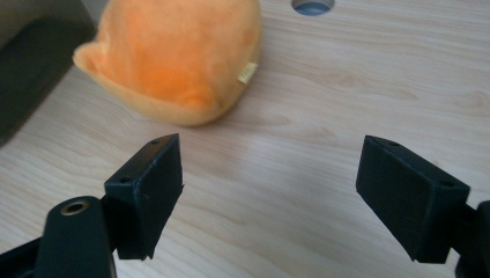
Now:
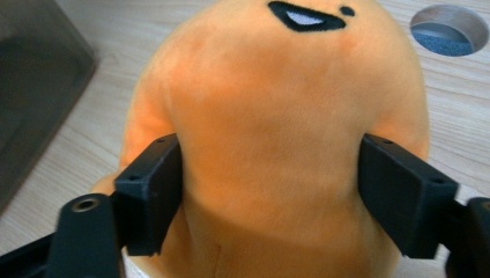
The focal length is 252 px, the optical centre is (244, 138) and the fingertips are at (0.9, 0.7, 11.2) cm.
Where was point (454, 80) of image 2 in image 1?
[310, 28]
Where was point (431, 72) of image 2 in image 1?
[297, 24]
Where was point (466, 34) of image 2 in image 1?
[328, 5]
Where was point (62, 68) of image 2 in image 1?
[73, 35]
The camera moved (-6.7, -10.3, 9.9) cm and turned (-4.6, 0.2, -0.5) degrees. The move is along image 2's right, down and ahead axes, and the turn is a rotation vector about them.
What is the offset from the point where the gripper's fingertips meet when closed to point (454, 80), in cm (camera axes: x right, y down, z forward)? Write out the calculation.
Same point in image 1: (310, 28)
Lens distortion: small
Without the rotation = (310, 28) rotated by (4.6, -0.2, 0.5) degrees = (313, 4)
Disparity in x = 313 − 454 = -141 px
Pixels from centre = 313 − 244 = 69 px
Depth = (focal length × move right − pixels from centre × move ahead) / disparity = (252 × (-6.7) − 69 × 9.9) / (-141) = (-1688.4 − 683.1) / (-141) = -2371.5 / (-141) = 16.8 cm
Right of the camera ≈ 14.2 cm
Down from the camera ≈ -3.9 cm
Offset = (right, down, depth) − fingertips = (14.2, -3.9, 16.8) − (0.9, 0.7, 11.2) = (13.3, -4.6, 5.6) cm
Between the fingers? no
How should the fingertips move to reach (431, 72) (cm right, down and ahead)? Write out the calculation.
Same point in image 1: (297, 24)
Lens distortion: small
Without the rotation = (297, 24) rotated by (4.6, -0.2, 0.5) degrees = (299, -1)
Disparity in x = 299 − 431 = -132 px
Pixels from centre = 299 − 244 = 55 px
Depth = (focal length × move right − pixels from centre × move ahead) / disparity = (252 × (-6.7) − 55 × 9.9) / (-132) = (-1688.4 − 544.5) / (-132) = -2232.9 / (-132) = 16.9 cm
Right of the camera ≈ 12.7 cm
Down from the camera ≈ -4.5 cm
Offset = (right, down, depth) − fingertips = (12.7, -4.5, 16.9) − (0.9, 0.7, 11.2) = (11.8, -5.2, 5.7) cm
Between the fingers? no
